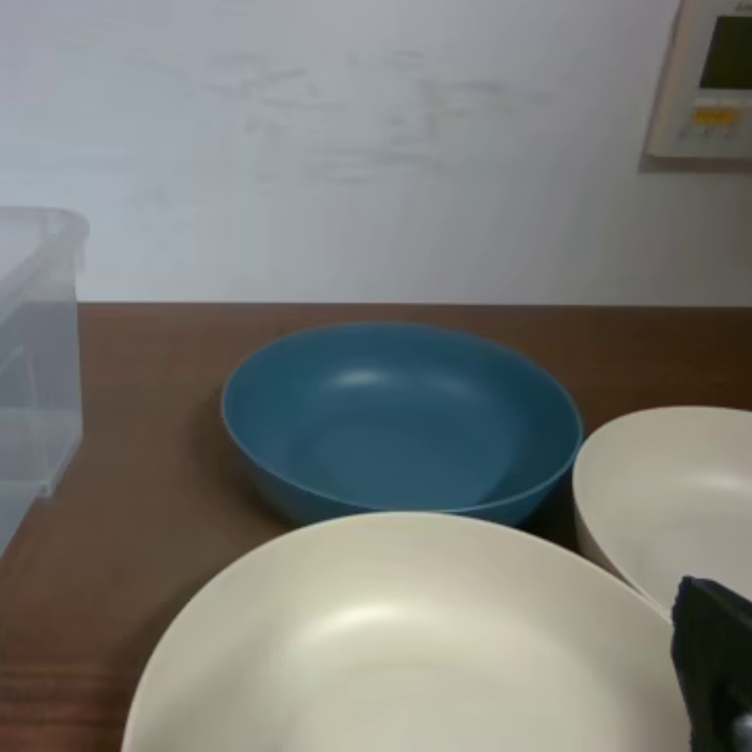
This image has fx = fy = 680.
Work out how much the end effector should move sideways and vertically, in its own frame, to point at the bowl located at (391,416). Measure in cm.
4.7cm right, then 14.2cm down

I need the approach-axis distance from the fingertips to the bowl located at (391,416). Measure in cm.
32.7cm

